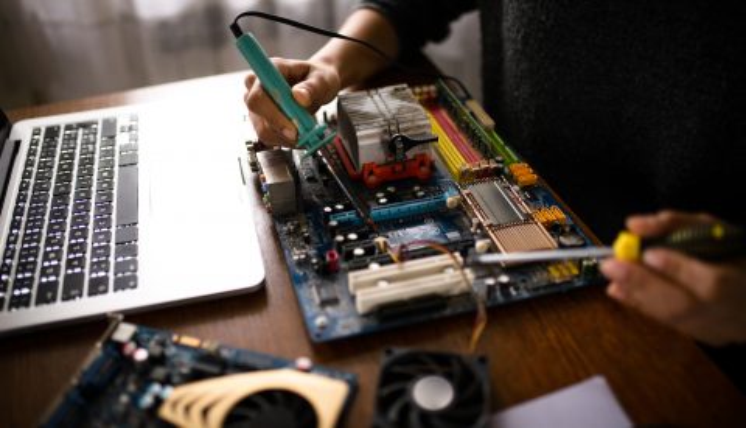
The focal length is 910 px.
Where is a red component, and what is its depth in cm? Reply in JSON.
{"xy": [386, 170], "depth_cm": 71.2}
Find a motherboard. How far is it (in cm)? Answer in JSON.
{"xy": [412, 215], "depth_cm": 68.8}
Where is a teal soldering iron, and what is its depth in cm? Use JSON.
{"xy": [282, 92], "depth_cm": 69.2}
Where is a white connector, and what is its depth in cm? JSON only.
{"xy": [407, 282], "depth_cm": 61.8}
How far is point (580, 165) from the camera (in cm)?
82.3
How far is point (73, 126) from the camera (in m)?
0.806
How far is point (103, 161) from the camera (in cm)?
75.4
